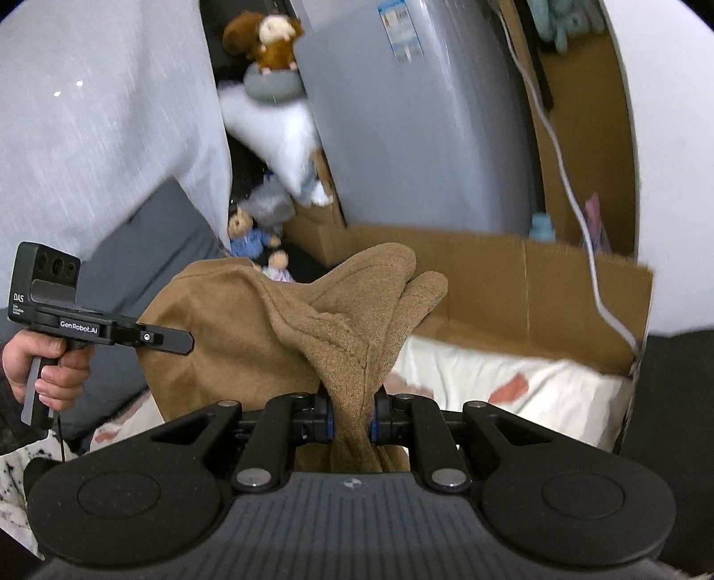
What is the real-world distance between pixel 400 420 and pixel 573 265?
1.657 feet

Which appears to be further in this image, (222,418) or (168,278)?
(168,278)

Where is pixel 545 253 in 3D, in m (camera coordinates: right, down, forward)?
(0.318, -0.082, 0.487)

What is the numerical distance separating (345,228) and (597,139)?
28.03 inches

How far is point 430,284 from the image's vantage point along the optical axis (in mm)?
142

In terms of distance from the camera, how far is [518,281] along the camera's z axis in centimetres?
56.2

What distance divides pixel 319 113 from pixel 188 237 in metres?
0.512

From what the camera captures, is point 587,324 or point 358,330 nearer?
point 358,330

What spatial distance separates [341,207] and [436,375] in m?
0.574

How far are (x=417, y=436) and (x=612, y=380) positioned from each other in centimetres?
55.6

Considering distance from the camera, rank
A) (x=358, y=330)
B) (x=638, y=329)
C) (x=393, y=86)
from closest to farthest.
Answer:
1. (x=358, y=330)
2. (x=638, y=329)
3. (x=393, y=86)

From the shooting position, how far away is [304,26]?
2.418 ft

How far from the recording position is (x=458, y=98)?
1.736 ft

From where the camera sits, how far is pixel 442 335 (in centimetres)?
74.2

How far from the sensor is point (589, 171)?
586mm

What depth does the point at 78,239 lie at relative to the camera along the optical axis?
704mm

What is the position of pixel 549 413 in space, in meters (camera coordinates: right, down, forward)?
(0.309, 0.177, 0.441)

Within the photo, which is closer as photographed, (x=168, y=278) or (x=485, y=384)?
(x=485, y=384)

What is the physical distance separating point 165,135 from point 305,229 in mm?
561

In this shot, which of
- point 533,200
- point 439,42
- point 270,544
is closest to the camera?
point 270,544

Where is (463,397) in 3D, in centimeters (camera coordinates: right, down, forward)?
(18.9, 16.7, 54.3)

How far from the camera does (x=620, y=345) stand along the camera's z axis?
43.1 cm

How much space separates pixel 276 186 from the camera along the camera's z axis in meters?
0.935
